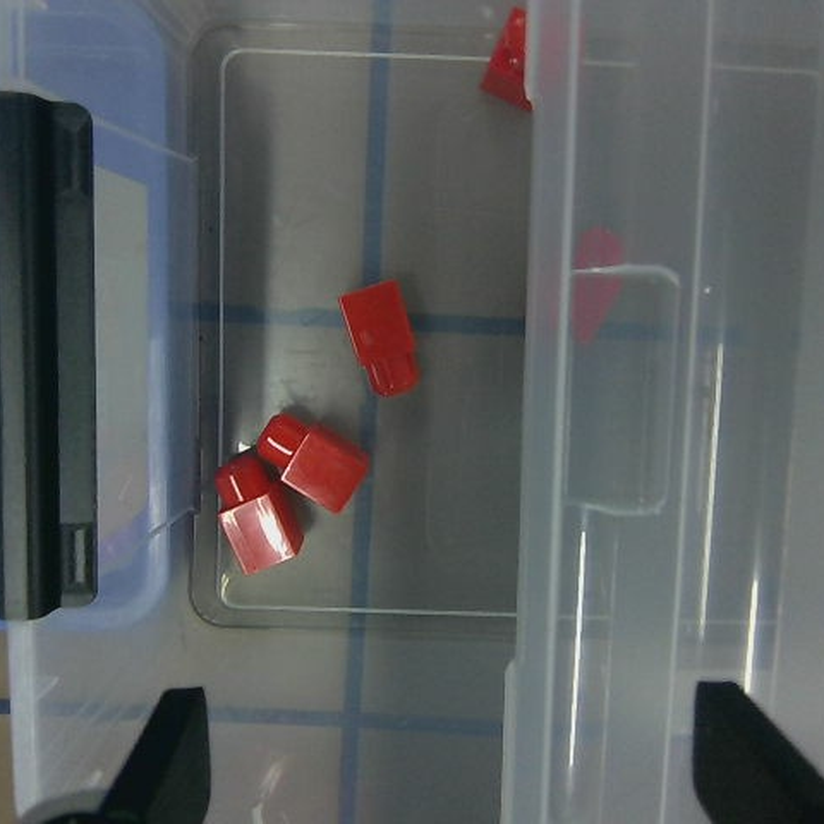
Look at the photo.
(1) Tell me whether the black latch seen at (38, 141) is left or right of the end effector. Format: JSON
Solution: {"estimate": "left"}
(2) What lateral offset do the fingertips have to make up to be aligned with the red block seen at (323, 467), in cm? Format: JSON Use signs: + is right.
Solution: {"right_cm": -4.6}
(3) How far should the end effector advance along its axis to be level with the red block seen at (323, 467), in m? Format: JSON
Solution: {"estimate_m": 0.252}
